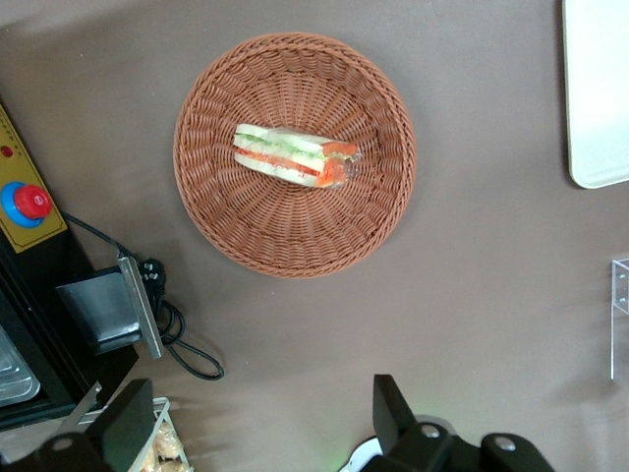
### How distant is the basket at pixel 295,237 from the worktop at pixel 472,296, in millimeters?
about 283 millimeters

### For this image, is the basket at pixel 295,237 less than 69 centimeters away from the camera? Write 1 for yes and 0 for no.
1

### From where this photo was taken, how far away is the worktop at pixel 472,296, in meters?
about 0.577 meters

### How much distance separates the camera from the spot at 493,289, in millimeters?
about 572 millimeters

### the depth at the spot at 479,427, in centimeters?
about 65.9 centimeters

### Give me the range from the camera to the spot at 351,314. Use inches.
about 23.2 inches

